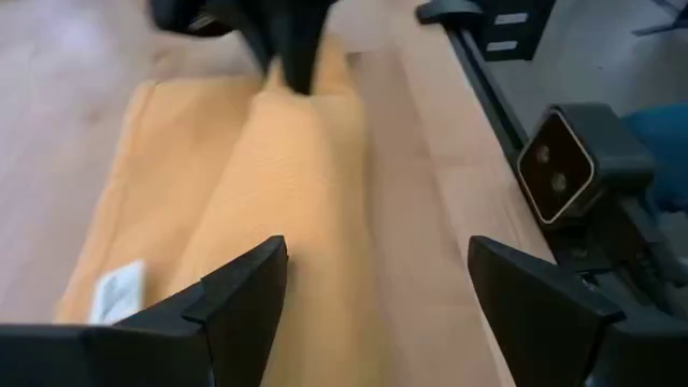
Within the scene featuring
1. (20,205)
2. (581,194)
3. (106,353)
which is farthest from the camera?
(20,205)

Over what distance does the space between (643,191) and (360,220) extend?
12.1cm

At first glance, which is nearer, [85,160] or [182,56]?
[85,160]

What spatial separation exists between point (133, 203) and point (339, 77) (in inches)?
6.03

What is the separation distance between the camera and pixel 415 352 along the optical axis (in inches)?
5.82

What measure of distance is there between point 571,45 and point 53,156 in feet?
6.244

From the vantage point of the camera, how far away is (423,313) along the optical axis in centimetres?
15.8

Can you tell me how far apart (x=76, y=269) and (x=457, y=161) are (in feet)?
0.722

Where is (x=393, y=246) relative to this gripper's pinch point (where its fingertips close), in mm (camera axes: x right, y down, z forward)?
(14, 6, 70)

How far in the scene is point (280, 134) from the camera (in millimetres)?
178

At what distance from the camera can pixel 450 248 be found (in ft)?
0.581

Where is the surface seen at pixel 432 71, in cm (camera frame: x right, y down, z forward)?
(6.8, -10.0, 27.6)

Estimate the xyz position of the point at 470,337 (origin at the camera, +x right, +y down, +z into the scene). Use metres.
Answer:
(0.053, 0.061, 0.150)

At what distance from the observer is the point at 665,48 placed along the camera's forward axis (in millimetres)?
1496

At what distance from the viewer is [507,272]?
0.085 m

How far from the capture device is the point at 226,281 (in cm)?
7.4

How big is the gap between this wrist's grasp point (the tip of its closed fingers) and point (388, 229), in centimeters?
7.8

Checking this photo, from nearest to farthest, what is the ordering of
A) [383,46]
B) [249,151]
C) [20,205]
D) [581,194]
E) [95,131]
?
[581,194] < [249,151] < [20,205] < [95,131] < [383,46]

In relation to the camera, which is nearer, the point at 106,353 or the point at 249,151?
the point at 106,353

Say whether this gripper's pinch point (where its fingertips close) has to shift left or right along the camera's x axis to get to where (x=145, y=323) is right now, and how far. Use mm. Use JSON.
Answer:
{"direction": "left", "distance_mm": 43}

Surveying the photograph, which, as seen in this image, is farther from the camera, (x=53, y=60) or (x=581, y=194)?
(x=53, y=60)

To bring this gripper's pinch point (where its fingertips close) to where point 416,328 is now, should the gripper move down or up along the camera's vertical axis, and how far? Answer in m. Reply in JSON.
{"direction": "down", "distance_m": 0.039}

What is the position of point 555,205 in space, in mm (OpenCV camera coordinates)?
(96, 4, 159)

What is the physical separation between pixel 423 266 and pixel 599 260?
0.077 metres

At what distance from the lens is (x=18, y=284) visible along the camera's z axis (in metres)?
0.178

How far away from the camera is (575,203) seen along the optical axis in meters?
0.147

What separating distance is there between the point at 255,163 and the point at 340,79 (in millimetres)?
106
